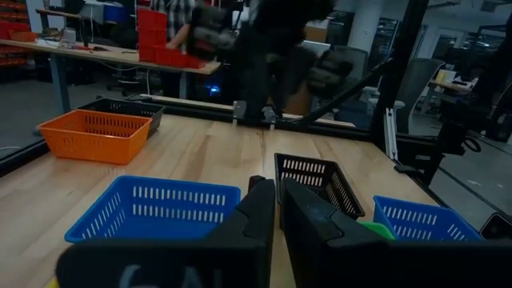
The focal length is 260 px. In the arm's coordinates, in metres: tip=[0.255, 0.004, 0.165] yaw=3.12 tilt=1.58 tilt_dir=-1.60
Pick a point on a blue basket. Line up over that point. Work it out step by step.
Blue basket: pixel (417, 221)
Going straight down, the gripper lands: below the image
Offset right in the image ≈ 0.242 m
Offset up in the image ≈ 0.217 m
Image right, in the arm's axes = (cos(yaw), sin(yaw)) = (cos(3.12), sin(3.12)) = (-1.000, 0.022)
Image up, in the arm's axes = (-sin(yaw), cos(yaw)) = (-0.022, -1.000)
Move = offset right × image right + offset up × image up = 0.242 × (-1.000, 0.022) + 0.217 × (-0.022, -1.000) = (-0.247, -0.212) m
Target = tip + move = (0.255, 0.004) + (-0.247, -0.212) = (0.008, -0.208) m
Length of the move = √((-0.247)² + (-0.212)²) = 0.326 m
Lined up before moving (within 0.02 m)? 0.326 ≥ 0.02, so no
